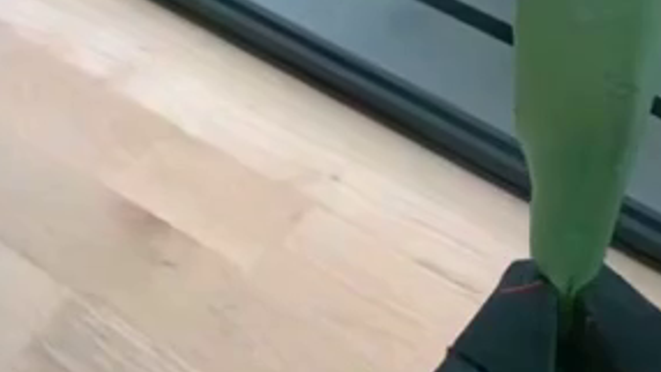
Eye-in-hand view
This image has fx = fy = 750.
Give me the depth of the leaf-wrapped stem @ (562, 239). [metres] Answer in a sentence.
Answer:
The camera is 0.095 m from the leaf-wrapped stem @ (562, 239).
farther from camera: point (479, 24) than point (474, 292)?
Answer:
yes
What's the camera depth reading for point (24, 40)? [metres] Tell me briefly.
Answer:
Estimated at 0.443 m.
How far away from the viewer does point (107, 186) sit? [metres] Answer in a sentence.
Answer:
I'd estimate 0.381 m.
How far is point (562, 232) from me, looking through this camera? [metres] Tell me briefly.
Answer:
About 0.095 m.
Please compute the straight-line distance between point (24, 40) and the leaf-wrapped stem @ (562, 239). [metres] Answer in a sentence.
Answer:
I get 0.406 m.
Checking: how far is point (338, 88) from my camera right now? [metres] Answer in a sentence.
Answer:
It's about 0.419 m away.
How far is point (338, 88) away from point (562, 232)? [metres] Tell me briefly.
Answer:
0.330 m or so.
